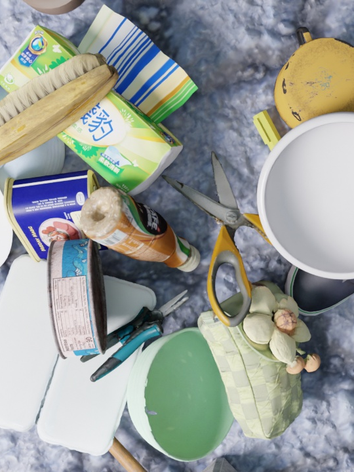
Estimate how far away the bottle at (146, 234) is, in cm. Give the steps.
Opposite edges: (83, 203), (199, 261)
Physical size across the view: about 14.6 cm
Size in pixels = sqrt((199 - 83)^2 + (261 - 203)^2) = 130 px
Focal length: about 600 px
Distance from the camera = focal length * physical size / size in pixels = 600 * 14.6 / 130 = 67.4 cm
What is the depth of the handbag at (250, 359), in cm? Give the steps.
Opposite edges: (252, 285), (301, 409)
Physical size across the view: about 15.5 cm
Size in pixels = sqrt((301 - 252)^2 + (409 - 285)^2) = 133 px
Distance from the camera = focal length * physical size / size in pixels = 600 * 15.5 / 133 = 69.9 cm
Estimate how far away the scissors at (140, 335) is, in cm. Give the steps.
Opposite edges: (90, 380), (186, 290)
Physical size across the view: about 15.4 cm
Size in pixels = sqrt((186 - 90)^2 + (380 - 290)^2) = 132 px
Distance from the camera = focal length * physical size / size in pixels = 600 * 15.4 / 132 = 70.0 cm
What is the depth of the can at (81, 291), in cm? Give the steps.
Opposite edges: (73, 240), (81, 356)
Physical size across the view: about 12.7 cm
Size in pixels = sqrt((81 - 73)^2 + (356 - 240)^2) = 116 px
Distance from the camera = focal length * physical size / size in pixels = 600 * 12.7 / 116 = 65.7 cm
